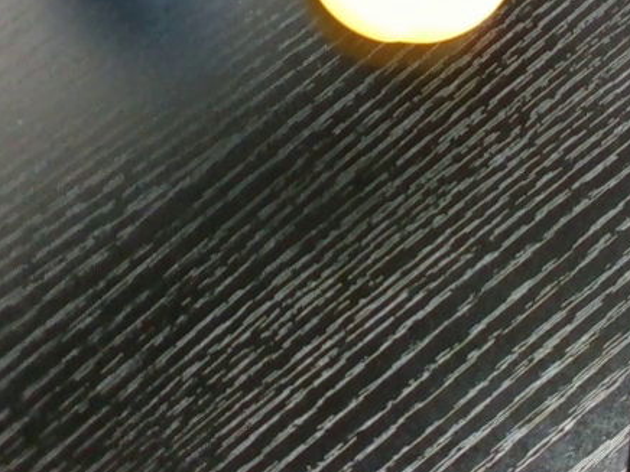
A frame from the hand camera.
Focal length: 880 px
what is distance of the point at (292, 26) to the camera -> 193 millimeters.
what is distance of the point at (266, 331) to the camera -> 187 millimeters.
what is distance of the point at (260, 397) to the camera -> 186 millimeters.
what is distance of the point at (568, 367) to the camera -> 188 millimeters.
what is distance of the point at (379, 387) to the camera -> 186 millimeters.
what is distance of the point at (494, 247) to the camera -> 190 millimeters.
